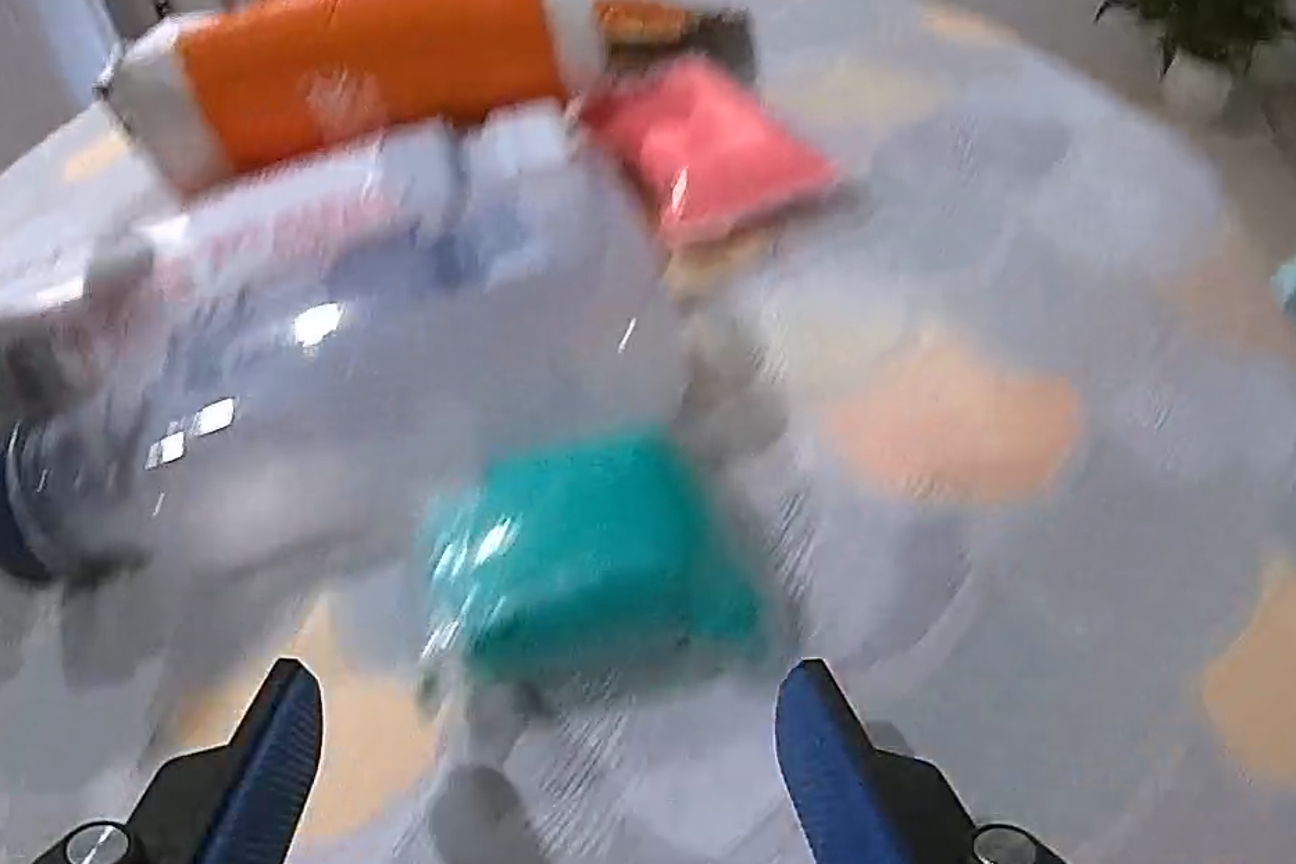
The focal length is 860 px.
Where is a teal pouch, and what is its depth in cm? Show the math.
Location: (588, 554)
Edges: (429, 579), (733, 539)
Apparent size = √((733 − 429)² + (579 − 539)²) = 307 px
True size ≈ 5.2 cm
Depth = focal length × true size ÷ apparent size = 860 × 5.2 ÷ 307 = 14.6 cm
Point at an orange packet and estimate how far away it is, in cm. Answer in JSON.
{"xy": [378, 54], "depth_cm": 18.5}
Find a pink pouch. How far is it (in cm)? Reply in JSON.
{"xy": [711, 153], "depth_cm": 20.8}
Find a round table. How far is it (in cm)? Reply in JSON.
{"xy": [1068, 692], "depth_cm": 12.6}
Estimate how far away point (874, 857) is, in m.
0.075
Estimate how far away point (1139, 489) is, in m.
0.146
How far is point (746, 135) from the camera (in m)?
0.210
